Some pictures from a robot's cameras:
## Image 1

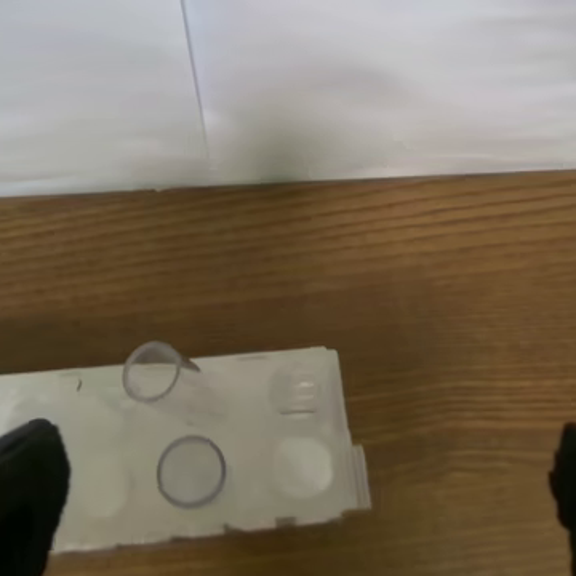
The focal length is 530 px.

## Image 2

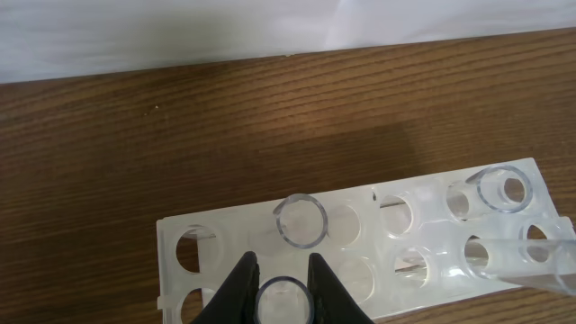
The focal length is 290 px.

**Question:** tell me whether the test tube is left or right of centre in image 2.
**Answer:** Right.

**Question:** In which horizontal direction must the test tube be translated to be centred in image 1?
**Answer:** Right.

